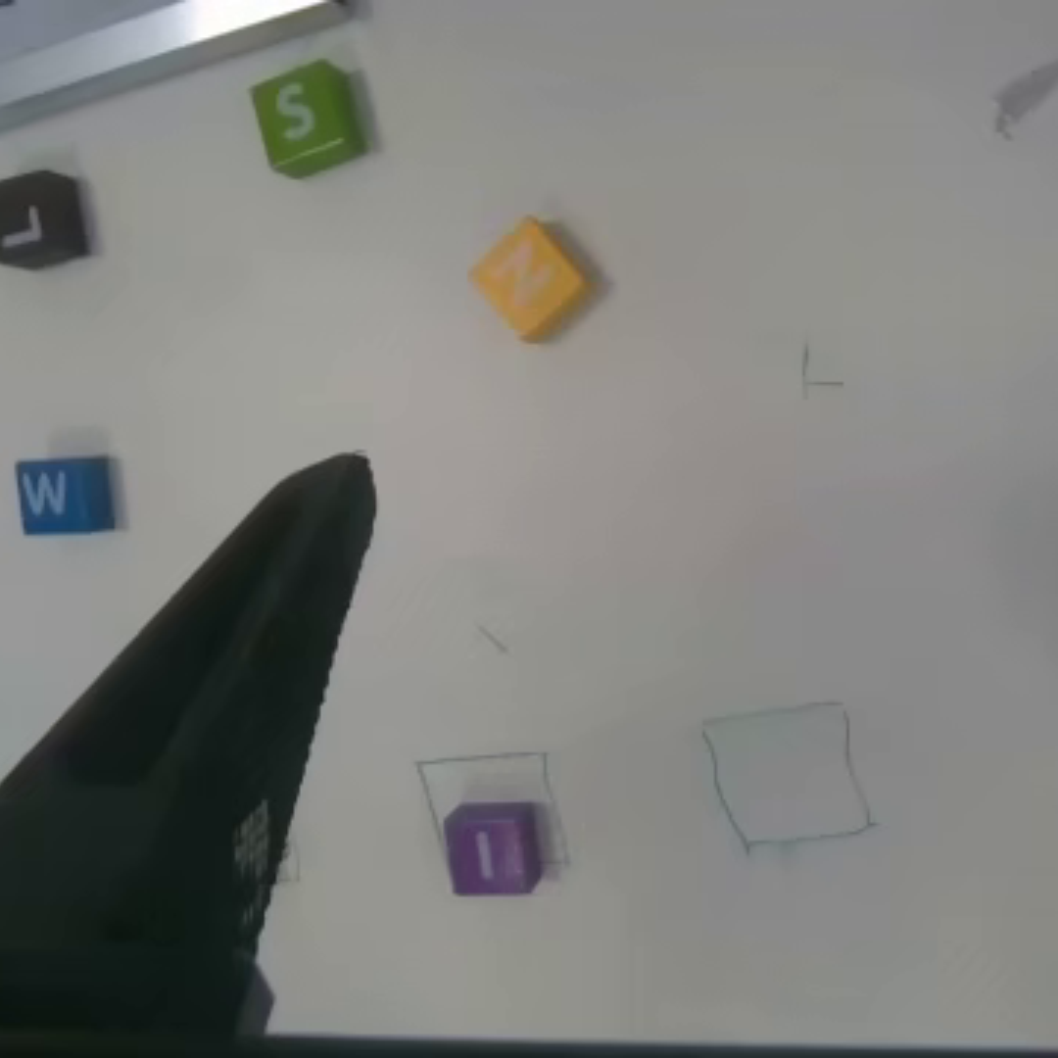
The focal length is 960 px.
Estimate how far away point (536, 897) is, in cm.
35.6
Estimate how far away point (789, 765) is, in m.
0.331
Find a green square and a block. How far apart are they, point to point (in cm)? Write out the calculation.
Green square: pixel (307, 101), depth ~ 32.1 cm
Block: pixel (39, 218), depth ~ 34.8 cm
Gap across the image ~ 11.3 cm
Depth gap = 34.8 - 32.1 = 2.7 cm
Distance = sqrt(gap across the image**2 + depth gap**2) = sqrt(11.3**2 + 2.7**2) = 11.6 cm
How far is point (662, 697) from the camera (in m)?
0.337
